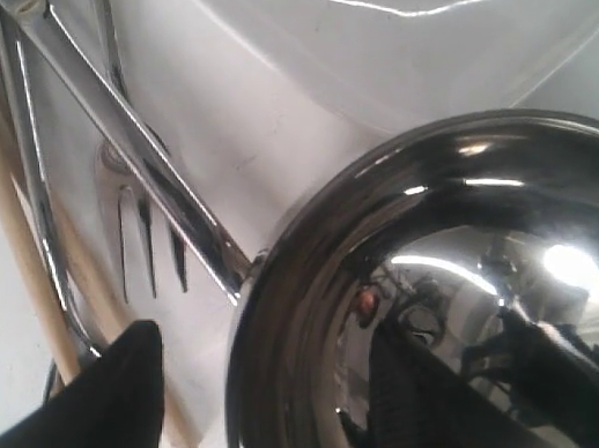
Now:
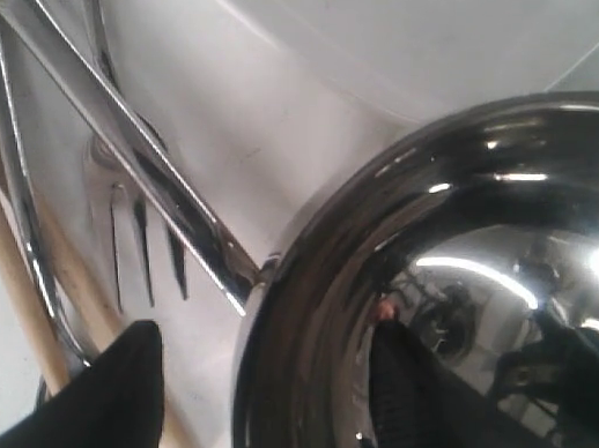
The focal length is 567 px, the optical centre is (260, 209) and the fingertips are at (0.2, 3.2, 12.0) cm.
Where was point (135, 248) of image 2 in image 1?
[140, 245]
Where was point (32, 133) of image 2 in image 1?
[50, 139]
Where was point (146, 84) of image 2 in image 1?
[153, 98]
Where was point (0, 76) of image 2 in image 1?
[22, 88]
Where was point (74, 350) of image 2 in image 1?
[83, 338]
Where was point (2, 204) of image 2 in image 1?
[21, 202]
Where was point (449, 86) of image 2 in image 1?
[424, 103]
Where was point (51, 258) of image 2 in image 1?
[64, 251]
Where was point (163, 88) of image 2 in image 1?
[169, 101]
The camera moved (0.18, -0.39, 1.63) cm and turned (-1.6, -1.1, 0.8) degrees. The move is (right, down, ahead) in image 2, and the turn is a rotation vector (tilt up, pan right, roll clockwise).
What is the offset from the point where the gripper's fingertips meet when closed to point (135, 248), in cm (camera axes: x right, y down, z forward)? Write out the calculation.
Same point in image 1: (140, 245)
Lens distortion: small
Without the rotation = (140, 245) rotated by (1.6, 1.1, -0.8) degrees = (152, 231)
Parallax in x = 152 - 135 = 17 px
Pixels from centre = 152 - 260 = -108 px
Depth = (focal length * move right - pixels from centre * move ahead) / parallax = (567 * 0.18 - (-108) * 1.63) / 17 = (102.06 - (-176.04)) / 17 = 278.1 / 17 = 16.4 cm
Right of the camera = (x - centre x) * depth / focal length = (135 - 260) * 16.4 / 567 = -3.6 cm
Down from the camera = (y - centre y) * depth / focal length = (248 - 209) * 16.4 / 567 = 1.1 cm
Offset = (right, down, depth) - fingertips = (-3.6, 1.1, 16.4) - (0.2, 3.2, 12.0) = (-3.8, -2.1, 4.4) cm
If I closed now, would that point be between the fingertips? no
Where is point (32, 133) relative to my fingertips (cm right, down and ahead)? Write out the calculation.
Same point in image 1: (50, 139)
Lens distortion: small
Without the rotation = (50, 139) rotated by (1.6, 1.1, -0.8) degrees = (60, 126)
Parallax in x = 60 - 32 = 28 px
Pixels from centre = 60 - 260 = -200 px
Depth = (focal length * move right - pixels from centre * move ahead) / parallax = (567 * 0.18 - (-200) * 1.63) / 28 = (102.06 - (-326)) / 28 = 428.06 / 28 = 15.3 cm
Right of the camera = (x - centre x) * depth / focal length = (32 - 260) * 15.3 / 567 = -6.2 cm
Down from the camera = (y - centre y) * depth / focal length = (133 - 209) * 15.3 / 567 = -2.1 cm
Offset = (right, down, depth) - fingertips = (-6.2, -2.1, 15.3) - (0.2, 3.2, 12.0) = (-6.4, -5.3, 3.3) cm
If I closed now, would that point be between the fingertips? no
